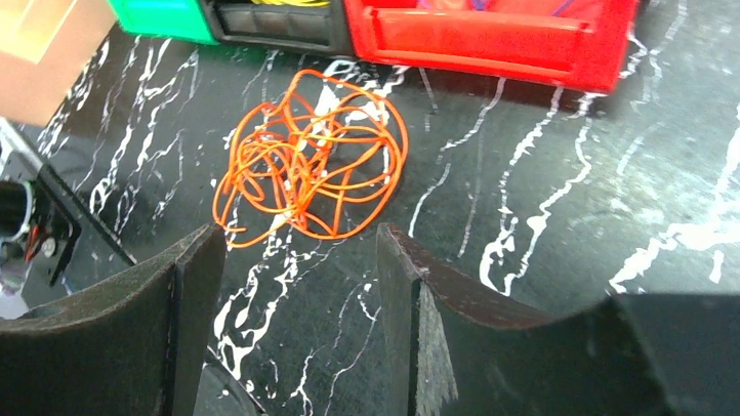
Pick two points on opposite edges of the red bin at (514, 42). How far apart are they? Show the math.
Actual size ~ 11.9 cm
Opposite edges: (346, 11), (635, 11)
Apparent size = 635 - 346 = 289 px
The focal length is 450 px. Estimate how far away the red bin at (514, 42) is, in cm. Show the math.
Distance = focal length * actual size / apparent size = 450 * 11.9 / 289 = 18.5 cm
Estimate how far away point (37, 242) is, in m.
0.460
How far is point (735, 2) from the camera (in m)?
0.176
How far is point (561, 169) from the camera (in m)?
0.201
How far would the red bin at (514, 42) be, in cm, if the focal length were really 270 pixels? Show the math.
Distance = focal length * actual size / apparent size = 270 * 11.9 / 289 = 11.1 cm
